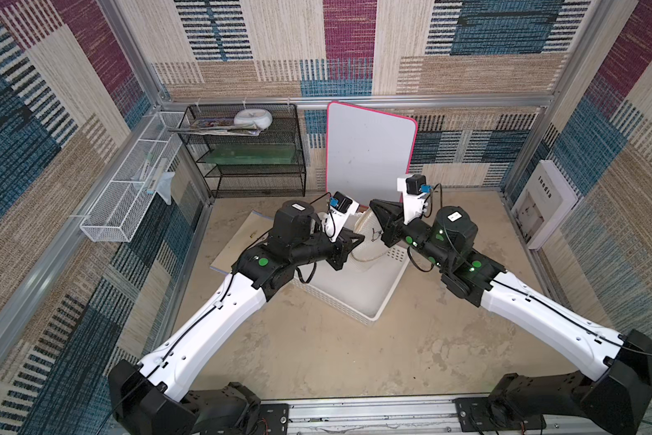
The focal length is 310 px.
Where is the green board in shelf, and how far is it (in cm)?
(219, 154), 100.5 cm
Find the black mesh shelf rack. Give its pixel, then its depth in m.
(239, 153), 1.009 m
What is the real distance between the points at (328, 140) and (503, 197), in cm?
73.2
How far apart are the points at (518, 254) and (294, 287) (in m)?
0.747
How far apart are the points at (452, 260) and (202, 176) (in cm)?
82.1
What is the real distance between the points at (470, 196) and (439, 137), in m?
0.284
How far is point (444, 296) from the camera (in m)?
0.954
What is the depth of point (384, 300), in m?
0.864
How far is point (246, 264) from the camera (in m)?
0.515
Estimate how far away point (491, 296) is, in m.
0.511
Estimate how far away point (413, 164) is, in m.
1.180
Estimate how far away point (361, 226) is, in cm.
68.2
